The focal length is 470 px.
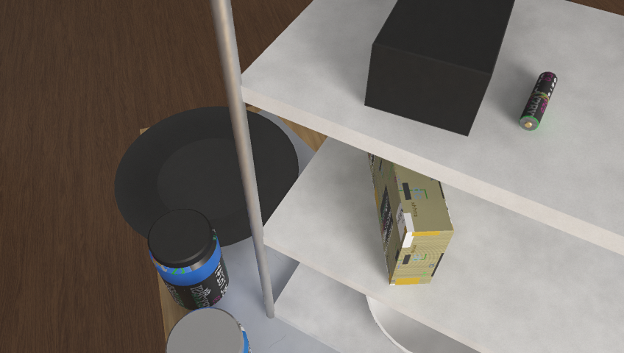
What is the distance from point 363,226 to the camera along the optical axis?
1.437 feet

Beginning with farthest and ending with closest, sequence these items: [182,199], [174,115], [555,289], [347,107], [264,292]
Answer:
[174,115]
[182,199]
[264,292]
[555,289]
[347,107]

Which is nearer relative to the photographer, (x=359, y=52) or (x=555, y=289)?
(x=359, y=52)

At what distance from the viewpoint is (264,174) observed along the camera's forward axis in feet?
2.336

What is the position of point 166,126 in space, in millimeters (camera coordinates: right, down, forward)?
(-233, -81, 756)

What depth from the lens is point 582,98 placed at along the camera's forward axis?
0.282 meters

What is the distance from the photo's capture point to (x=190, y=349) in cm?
44.2

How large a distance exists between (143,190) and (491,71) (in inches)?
22.48

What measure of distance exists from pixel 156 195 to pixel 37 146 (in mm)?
1396

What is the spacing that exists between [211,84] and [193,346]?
1.707 m

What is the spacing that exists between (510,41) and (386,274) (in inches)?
8.25

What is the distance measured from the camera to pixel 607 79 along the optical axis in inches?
11.54

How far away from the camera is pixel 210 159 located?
2.397 feet

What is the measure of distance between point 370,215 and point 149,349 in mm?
1134

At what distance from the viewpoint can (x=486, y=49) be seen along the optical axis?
9.41 inches

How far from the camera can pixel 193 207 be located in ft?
2.221

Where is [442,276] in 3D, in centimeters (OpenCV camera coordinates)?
(11.3, 8.6, 40.8)

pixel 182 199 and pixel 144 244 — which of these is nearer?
pixel 182 199

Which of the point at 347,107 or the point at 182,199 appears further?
the point at 182,199

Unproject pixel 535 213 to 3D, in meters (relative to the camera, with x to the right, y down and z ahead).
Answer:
(0.114, 0.019, 0.242)

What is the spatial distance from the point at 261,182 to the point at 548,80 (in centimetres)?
48.3

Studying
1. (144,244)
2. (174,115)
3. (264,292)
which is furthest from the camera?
(144,244)

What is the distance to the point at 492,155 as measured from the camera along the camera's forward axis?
0.835 ft
